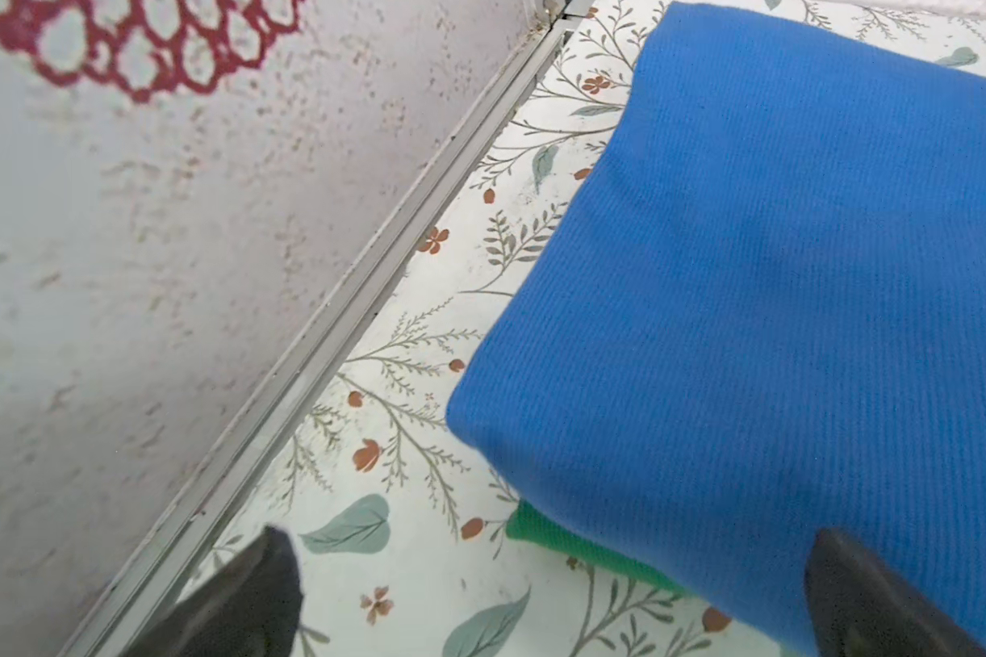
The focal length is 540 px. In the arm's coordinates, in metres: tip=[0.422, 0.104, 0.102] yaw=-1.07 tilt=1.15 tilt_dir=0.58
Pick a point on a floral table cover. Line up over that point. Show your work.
Floral table cover: at (463, 634)
Where the gripper would land: (610, 631)
Offset right in the picture ≈ -0.048 m
Offset up in the picture ≈ 0.000 m
Picture right, in the arm's axes = (cos(yaw), sin(yaw)) = (cos(-1.07), sin(-1.07)) = (0.480, -0.877)
Picture up, in the arm's axes = (-sin(yaw), cos(yaw)) = (0.877, 0.480)
Move = offset right * picture right + offset up * picture up = -0.048 * (0.480, -0.877) + 0.000 * (0.877, 0.480) = (-0.023, 0.042) m
Target = tip + move = (0.422, 0.104) + (-0.023, 0.042) = (0.399, 0.146) m
Distance to move = sqrt((-0.023)^2 + 0.042^2) = 0.048 m
Already lined up (within 0.02 m)? 0.048 >= 0.02, so no
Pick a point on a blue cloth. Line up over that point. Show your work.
Blue cloth: at (899, 302)
Where the gripper would land: (610, 631)
Offset right in the picture ≈ 0.084 m
Offset up in the picture ≈ 0.057 m
Picture right, in the arm's axes = (cos(yaw), sin(yaw)) = (cos(-1.07), sin(-1.07)) = (0.480, -0.877)
Picture up, in the arm's axes = (-sin(yaw), cos(yaw)) = (0.877, 0.480)
Move = offset right * picture right + offset up * picture up = 0.084 * (0.480, -0.877) + 0.057 * (0.877, 0.480) = (0.090, -0.046) m
Target = tip + move = (0.422, 0.104) + (0.090, -0.046) = (0.512, 0.058) m
Distance to move = sqrt(0.090^2 + (-0.046)^2) = 0.101 m
Already lined up (within 0.02 m)? 0.101 >= 0.02, so no
